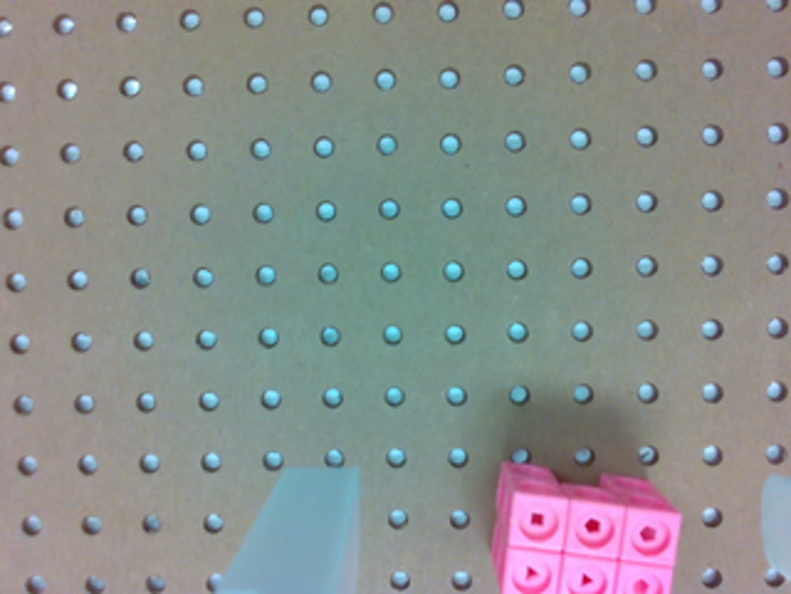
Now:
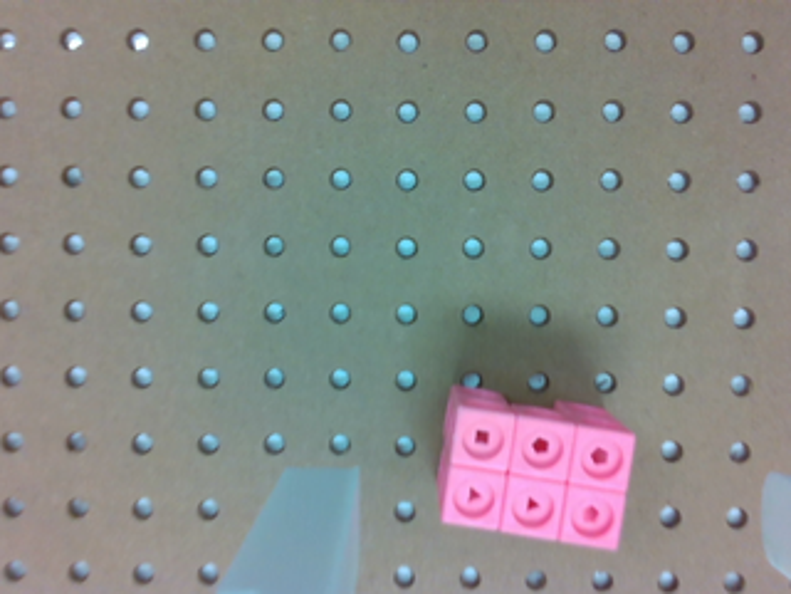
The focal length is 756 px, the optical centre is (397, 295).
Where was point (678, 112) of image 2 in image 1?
[709, 201]
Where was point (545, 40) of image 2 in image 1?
[579, 138]
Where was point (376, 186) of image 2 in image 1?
[425, 278]
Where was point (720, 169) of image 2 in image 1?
[750, 253]
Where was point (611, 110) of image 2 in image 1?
[645, 201]
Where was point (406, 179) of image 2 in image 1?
[452, 270]
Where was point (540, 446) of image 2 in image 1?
[592, 526]
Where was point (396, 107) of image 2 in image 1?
[441, 204]
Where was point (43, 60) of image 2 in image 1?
[112, 172]
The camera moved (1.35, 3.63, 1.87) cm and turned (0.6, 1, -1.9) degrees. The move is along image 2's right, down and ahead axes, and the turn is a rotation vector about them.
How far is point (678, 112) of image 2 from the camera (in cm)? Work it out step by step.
In image 1: (709, 201)
Lens distortion: small
Without the rotation = (709, 201) rotated by (-0.6, -1, 1.9) degrees = (696, 220)
Parallax in y = 220 − 112 = 108 px
Pixels from centre = 220 − 295 = -75 px
Depth = (focal length × move down − pixels from centre × move ahead) ÷ parallax = (756 × 3.63 − (-75) × 1.87) ÷ 108 = (2744.28 − (-140.25)) ÷ 108 = 2884.53 ÷ 108 = 26.7 cm
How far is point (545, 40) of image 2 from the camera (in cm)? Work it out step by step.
In image 1: (579, 138)
Lens distortion: small
Without the rotation = (579, 138) rotated by (-0.6, -1, 1.9) degrees = (570, 153)
Parallax in y = 153 − 40 = 113 px
Pixels from centre = 153 − 295 = -142 px
Depth = (focal length × move down − pixels from centre × move ahead) ÷ parallax = (756 × 3.63 − (-142) × 1.87) ÷ 113 = (2744.28 − (-265.54)) ÷ 113 = 3009.82 ÷ 113 = 26.6 cm
